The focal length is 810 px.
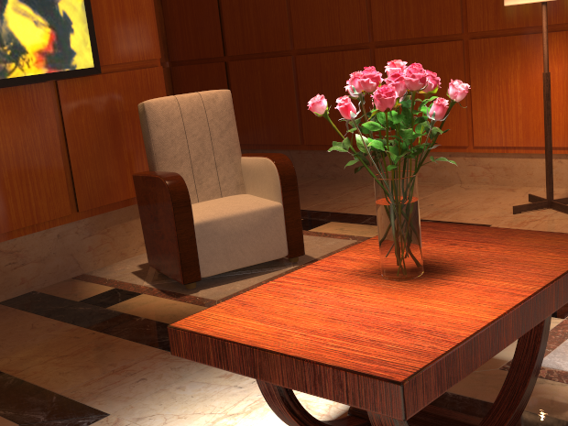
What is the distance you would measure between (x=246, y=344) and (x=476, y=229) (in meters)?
1.11

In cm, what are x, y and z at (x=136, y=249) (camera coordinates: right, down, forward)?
(-92, 23, 500)

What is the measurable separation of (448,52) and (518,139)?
2.63 feet

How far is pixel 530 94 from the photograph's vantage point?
5547mm

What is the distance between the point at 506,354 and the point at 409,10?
361cm

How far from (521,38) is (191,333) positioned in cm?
418

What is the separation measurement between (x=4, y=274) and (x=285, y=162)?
5.38 ft

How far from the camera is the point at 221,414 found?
2.75m

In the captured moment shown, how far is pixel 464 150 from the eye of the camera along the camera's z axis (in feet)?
19.7

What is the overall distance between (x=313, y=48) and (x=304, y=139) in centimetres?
77

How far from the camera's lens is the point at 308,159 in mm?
7052

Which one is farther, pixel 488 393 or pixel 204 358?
pixel 488 393

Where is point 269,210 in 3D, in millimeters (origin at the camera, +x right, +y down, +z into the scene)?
(-76, -14, 4331)

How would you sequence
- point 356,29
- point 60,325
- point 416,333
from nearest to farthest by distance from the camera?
1. point 416,333
2. point 60,325
3. point 356,29

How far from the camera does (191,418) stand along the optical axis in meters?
2.74

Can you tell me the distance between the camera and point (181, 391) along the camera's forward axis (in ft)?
9.72

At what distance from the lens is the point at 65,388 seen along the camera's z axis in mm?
3095

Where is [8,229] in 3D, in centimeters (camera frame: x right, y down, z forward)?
(-148, 9, 430)

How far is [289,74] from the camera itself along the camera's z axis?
690 cm

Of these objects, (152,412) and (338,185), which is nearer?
(152,412)

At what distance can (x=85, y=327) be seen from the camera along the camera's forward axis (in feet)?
12.4

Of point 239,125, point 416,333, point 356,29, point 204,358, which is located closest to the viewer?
point 416,333

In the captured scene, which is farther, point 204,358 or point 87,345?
point 87,345
